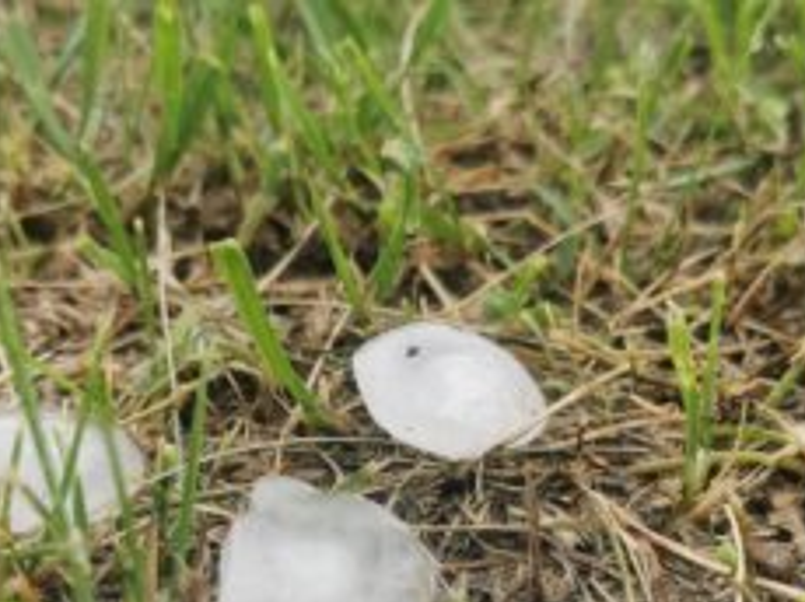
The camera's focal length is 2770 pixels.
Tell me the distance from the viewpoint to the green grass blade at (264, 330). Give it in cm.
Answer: 29.7 cm.
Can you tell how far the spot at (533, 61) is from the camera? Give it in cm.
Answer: 37.5 cm.
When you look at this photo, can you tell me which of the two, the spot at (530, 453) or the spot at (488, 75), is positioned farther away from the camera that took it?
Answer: The spot at (488, 75).
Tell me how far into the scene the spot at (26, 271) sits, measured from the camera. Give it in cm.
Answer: 33.3 cm.
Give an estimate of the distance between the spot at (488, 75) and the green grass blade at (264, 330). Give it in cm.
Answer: 8.6 cm.
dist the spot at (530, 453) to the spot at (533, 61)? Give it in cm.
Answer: 9.3 cm.
